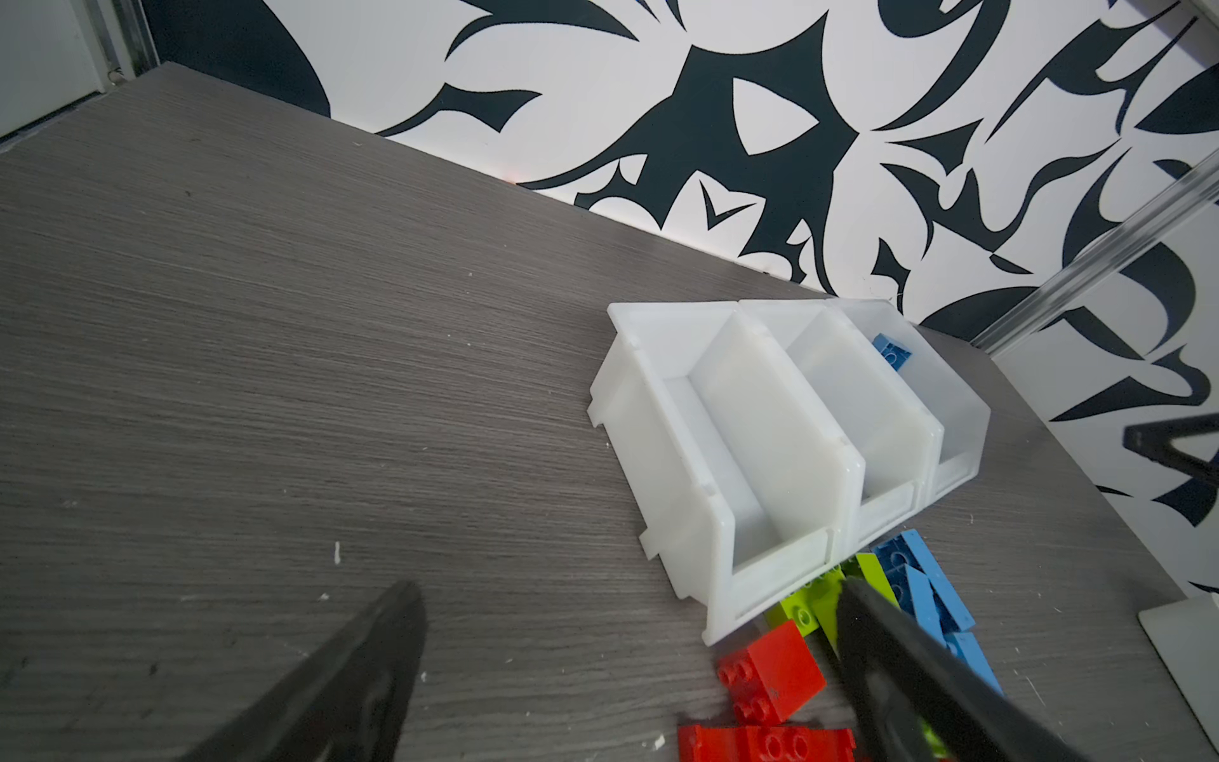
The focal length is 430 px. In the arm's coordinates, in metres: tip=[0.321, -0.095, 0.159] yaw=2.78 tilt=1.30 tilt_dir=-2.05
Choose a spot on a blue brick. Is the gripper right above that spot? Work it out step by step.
Blue brick: at (903, 548)
Spot straight below the gripper: (494, 726)
Error right in the image ≈ 0.278 m
Error up in the image ≈ 0.108 m
Image right, in the arm's axes = (cos(yaw), sin(yaw)) = (cos(2.78), sin(2.78)) = (-0.935, 0.354)
Image up, in the arm's axes = (-sin(yaw), cos(yaw)) = (-0.354, -0.935)
Move = error right × image right + error up × image up = 0.278 × (-0.935, 0.354) + 0.108 × (-0.354, -0.935) = (-0.298, -0.003) m
Goal = tip + move = (0.321, -0.095) + (-0.298, -0.003) = (0.023, -0.098) m
Length of the move = √((-0.298)² + (-0.003)²) = 0.298 m
Lined up (within 0.02 m)? 0.298 ≥ 0.02, so no
